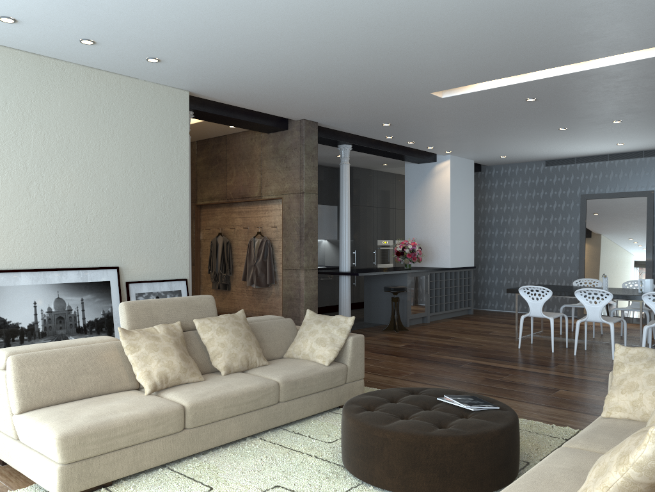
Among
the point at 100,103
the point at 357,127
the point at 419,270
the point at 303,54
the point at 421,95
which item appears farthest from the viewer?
the point at 419,270

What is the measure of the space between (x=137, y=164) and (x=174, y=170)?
16.5 inches

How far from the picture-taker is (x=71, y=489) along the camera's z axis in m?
2.94

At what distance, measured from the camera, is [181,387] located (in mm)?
3780

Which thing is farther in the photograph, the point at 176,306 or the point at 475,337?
the point at 475,337

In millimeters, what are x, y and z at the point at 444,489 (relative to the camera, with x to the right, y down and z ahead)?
(605, 1254, 2923)

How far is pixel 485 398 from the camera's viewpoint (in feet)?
11.9

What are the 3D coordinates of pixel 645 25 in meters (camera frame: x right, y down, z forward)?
(2.40, -1.66, 4.29)

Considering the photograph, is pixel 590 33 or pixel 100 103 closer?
pixel 590 33

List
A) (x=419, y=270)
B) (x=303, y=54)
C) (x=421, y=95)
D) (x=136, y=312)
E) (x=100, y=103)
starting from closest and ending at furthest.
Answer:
1. (x=136, y=312)
2. (x=303, y=54)
3. (x=100, y=103)
4. (x=421, y=95)
5. (x=419, y=270)

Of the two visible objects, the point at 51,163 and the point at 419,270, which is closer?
the point at 51,163

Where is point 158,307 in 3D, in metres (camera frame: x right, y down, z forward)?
(-1.23, 0.45, 4.14)

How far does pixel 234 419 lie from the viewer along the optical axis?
12.3 ft

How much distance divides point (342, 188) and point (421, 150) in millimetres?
2155

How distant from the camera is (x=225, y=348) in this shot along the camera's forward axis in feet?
13.8

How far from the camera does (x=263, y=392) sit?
392 cm

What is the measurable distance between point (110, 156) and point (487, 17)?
3.58m

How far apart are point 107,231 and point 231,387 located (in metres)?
2.41

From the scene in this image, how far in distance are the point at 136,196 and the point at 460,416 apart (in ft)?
12.6

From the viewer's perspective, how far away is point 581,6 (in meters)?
3.93

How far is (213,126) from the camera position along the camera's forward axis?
790 centimetres

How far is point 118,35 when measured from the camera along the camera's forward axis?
14.7ft

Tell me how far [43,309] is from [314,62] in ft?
10.6
